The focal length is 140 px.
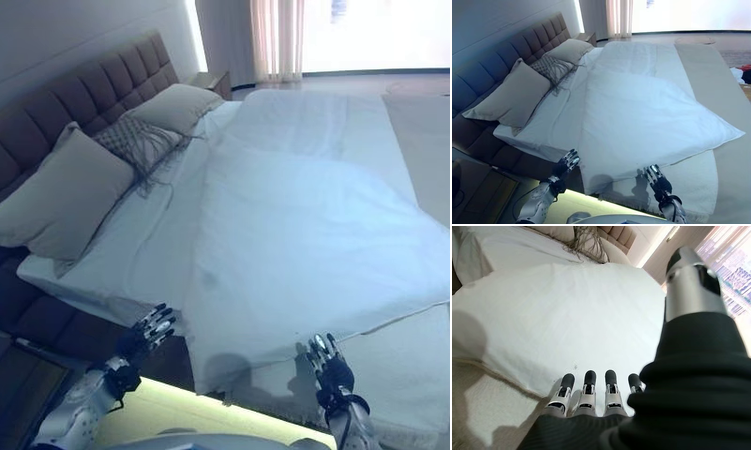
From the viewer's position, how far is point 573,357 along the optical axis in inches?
10.99

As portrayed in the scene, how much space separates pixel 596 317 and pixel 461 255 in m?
0.582

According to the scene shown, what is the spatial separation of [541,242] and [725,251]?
229.3 cm

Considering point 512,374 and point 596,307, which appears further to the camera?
point 596,307

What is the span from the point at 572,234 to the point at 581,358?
106.4 centimetres

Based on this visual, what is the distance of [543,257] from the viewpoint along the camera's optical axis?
653 mm

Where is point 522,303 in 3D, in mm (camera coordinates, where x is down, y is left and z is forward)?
(-78, 162, 296)

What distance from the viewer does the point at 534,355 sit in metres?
0.256

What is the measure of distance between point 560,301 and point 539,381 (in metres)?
0.195

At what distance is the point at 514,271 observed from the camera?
1.121ft

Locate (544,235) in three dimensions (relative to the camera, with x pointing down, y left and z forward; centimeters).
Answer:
(-63.0, 33.9, 85.7)

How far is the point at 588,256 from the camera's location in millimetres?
1109

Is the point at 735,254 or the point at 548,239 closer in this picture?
the point at 548,239

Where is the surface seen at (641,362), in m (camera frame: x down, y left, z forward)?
(0.057, -0.107, 0.385)

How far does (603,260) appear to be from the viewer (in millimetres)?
1210

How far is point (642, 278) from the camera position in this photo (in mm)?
774

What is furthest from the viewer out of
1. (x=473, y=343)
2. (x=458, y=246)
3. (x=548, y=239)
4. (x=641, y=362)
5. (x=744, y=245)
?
(x=744, y=245)

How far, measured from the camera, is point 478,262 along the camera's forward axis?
0.480 m

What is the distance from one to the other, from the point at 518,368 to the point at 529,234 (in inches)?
31.10

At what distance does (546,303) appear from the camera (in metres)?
0.321

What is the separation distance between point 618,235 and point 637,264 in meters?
1.020

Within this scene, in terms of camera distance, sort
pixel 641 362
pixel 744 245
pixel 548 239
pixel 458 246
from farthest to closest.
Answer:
pixel 744 245 → pixel 548 239 → pixel 458 246 → pixel 641 362

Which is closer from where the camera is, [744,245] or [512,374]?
[512,374]
